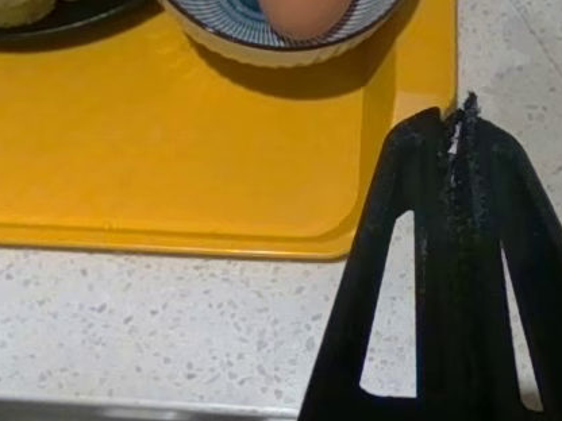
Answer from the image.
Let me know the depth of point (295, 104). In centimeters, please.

39.1 cm

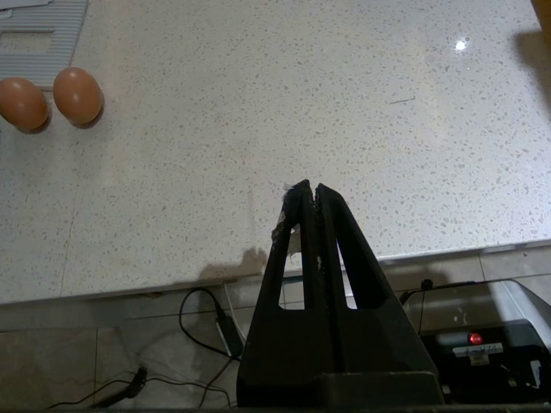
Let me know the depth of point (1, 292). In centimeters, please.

36.7 cm

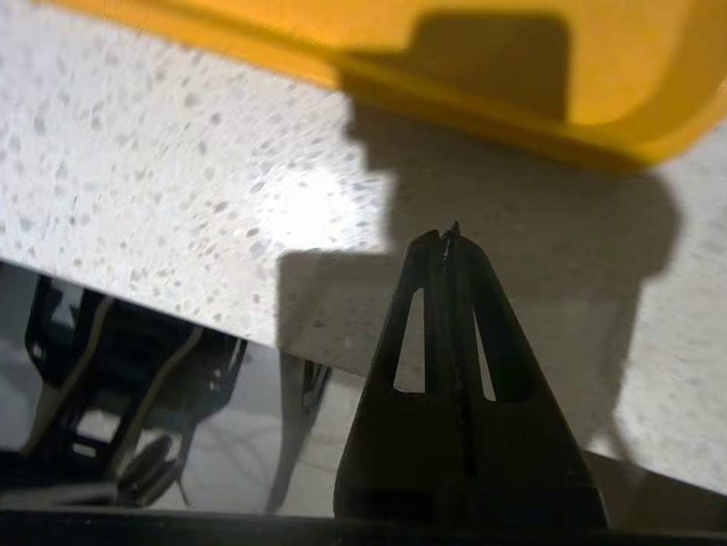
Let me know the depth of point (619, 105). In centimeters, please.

14.0 cm

